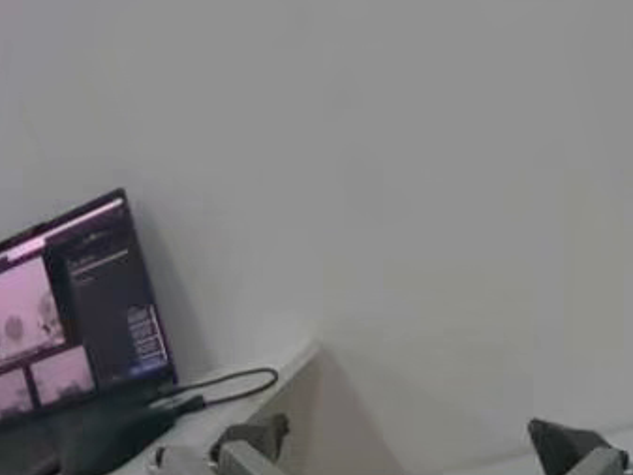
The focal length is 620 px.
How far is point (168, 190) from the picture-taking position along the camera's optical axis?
0.841 meters

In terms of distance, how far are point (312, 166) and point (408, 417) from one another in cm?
33.2

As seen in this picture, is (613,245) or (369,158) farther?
(369,158)

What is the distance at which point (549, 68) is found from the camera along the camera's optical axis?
653 millimetres

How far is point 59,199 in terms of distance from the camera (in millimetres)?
905

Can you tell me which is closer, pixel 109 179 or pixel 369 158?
pixel 369 158

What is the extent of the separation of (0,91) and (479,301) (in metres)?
0.714

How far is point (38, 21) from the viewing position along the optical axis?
887mm

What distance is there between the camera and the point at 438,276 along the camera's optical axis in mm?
722

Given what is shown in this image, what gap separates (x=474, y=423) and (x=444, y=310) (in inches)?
5.67

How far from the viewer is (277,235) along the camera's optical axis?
2.597ft

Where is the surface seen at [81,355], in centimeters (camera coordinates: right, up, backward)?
(-31.1, -15.9, -85.3)

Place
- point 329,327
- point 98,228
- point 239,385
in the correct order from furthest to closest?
point 98,228 → point 329,327 → point 239,385

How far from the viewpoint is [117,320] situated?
832mm

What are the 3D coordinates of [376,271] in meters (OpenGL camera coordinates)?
(0.074, -0.042, -0.749)

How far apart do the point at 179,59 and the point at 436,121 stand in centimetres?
33.8

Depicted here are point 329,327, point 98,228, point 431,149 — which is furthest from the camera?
point 98,228

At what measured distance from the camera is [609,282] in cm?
65.2

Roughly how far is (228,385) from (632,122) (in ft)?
1.674

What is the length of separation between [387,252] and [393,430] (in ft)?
0.745

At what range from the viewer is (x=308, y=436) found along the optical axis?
2.645ft

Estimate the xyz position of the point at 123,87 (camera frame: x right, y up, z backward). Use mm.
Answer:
(-247, 192, -850)
